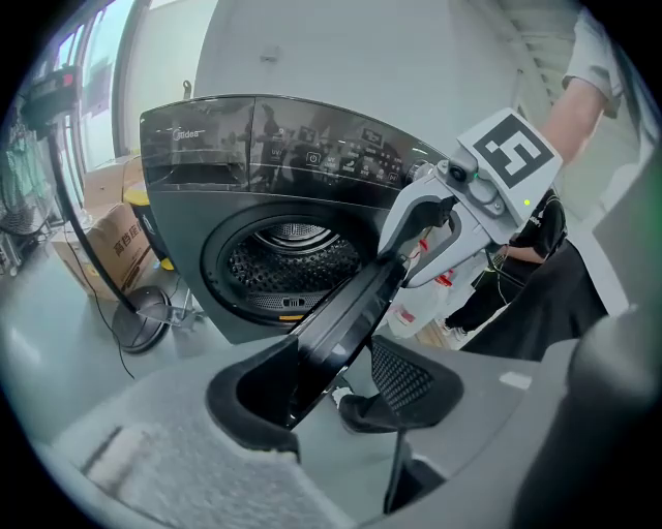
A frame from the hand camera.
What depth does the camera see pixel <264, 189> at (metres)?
0.209 metres
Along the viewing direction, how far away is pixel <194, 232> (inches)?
9.0 inches
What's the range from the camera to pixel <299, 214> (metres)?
0.254 metres
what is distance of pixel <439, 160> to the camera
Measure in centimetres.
22.8 centimetres
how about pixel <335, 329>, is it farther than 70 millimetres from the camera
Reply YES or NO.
YES
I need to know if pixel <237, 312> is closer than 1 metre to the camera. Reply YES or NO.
YES
